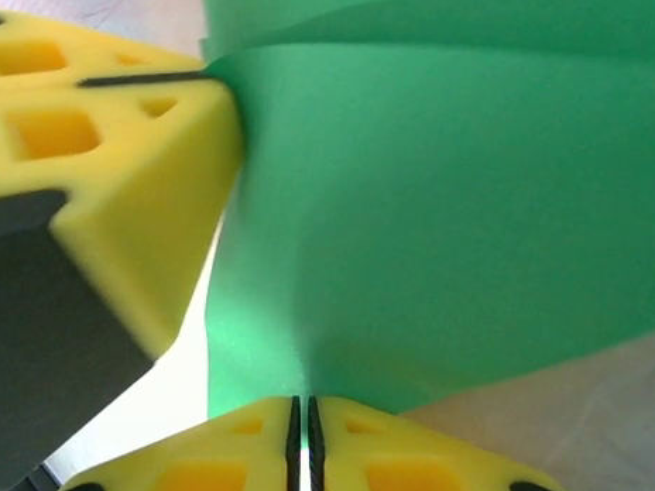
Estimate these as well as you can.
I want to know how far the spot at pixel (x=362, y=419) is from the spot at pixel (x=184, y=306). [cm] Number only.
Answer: 3.1
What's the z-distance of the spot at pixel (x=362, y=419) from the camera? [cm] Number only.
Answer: 8.1
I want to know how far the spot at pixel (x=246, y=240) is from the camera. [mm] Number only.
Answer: 96
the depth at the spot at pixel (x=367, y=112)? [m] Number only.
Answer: 0.071
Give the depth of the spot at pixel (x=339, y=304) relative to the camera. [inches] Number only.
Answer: 3.4
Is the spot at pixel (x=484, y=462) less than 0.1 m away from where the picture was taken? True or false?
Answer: True.
